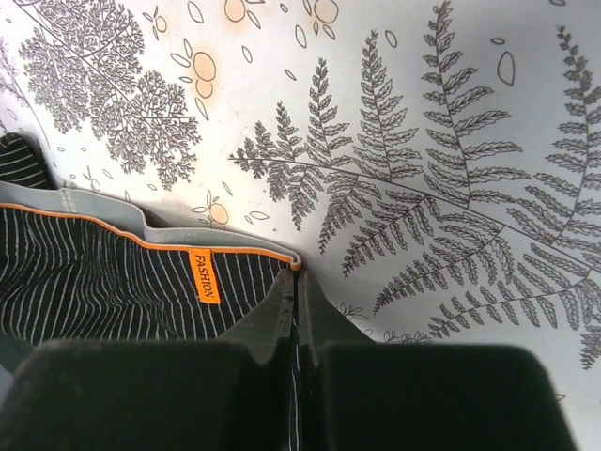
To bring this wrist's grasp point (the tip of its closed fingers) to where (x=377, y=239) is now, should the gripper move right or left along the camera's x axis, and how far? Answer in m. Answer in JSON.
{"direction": "right", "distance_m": 0.029}

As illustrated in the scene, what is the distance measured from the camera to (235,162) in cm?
14.8

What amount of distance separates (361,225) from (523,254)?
5.1 centimetres

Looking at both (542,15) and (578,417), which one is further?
(578,417)

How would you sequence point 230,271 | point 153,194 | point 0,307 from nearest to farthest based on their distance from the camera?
point 230,271, point 153,194, point 0,307

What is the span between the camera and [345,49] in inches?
4.37

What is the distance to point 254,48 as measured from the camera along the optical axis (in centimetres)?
12.5

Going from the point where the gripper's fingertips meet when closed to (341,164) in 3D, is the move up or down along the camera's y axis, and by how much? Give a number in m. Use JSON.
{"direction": "up", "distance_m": 0.041}

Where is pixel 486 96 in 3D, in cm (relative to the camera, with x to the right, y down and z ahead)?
(5.0, -3.6, 9.8)

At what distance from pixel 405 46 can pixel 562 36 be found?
0.122ft

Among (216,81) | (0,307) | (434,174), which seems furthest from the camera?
(0,307)

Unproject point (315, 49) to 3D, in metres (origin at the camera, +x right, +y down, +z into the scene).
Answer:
(0.005, -0.057, 0.115)

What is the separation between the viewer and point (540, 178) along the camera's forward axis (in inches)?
3.92

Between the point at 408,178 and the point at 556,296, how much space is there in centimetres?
5.6

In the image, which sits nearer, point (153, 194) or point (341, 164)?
point (341, 164)

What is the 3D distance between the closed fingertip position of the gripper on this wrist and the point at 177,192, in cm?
7.0

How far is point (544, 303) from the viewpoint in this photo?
0.365 ft

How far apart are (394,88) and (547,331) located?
0.088 m

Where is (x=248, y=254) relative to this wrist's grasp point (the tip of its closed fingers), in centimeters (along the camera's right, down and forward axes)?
(-2.0, -0.9, 0.5)

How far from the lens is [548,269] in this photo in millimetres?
107

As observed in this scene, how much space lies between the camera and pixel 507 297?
0.116 meters

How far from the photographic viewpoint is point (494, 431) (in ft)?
0.097

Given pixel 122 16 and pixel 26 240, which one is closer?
pixel 122 16

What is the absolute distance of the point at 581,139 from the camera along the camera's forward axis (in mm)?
92

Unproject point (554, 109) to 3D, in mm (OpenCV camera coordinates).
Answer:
(64, -30, 92)

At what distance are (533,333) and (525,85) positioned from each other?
0.076m

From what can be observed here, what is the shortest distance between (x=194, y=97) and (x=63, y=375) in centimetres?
13.2
